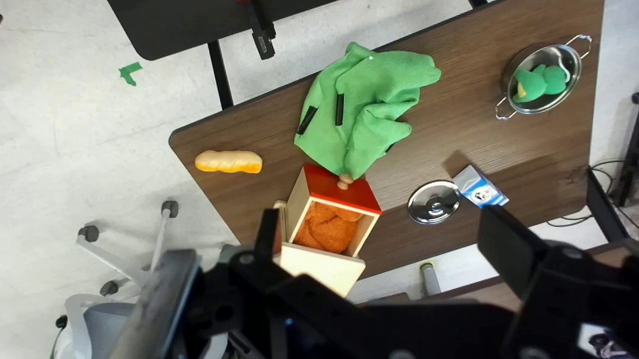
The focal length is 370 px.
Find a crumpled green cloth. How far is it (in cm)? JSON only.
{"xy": [372, 88], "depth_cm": 50.5}
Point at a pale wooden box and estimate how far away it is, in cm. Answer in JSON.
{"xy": [327, 269], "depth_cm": 59.4}
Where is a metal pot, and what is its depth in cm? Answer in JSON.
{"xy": [549, 57], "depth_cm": 51.0}
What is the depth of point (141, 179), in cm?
144.0
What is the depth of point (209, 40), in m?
0.471
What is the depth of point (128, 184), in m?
1.447
